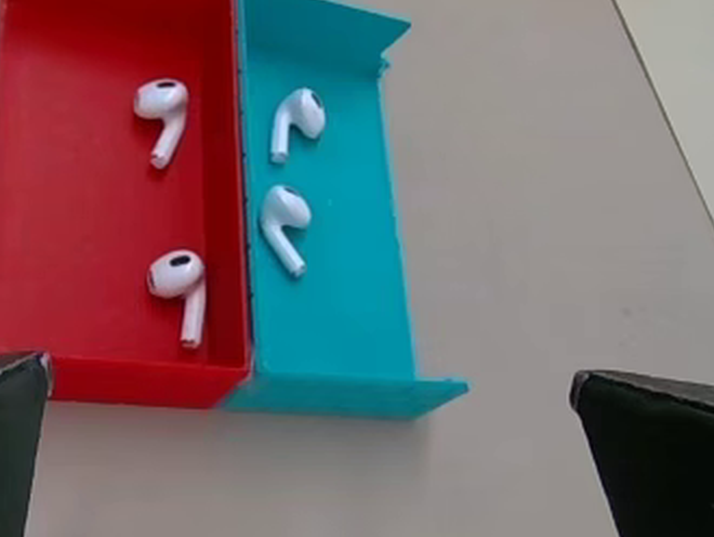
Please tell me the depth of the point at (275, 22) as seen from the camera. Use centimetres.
around 31.7 cm
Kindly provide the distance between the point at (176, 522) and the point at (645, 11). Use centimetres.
around 37.2 cm
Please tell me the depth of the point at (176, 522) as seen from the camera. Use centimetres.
around 23.9 cm
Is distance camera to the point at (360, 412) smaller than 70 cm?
yes
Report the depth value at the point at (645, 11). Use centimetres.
around 47.3 cm
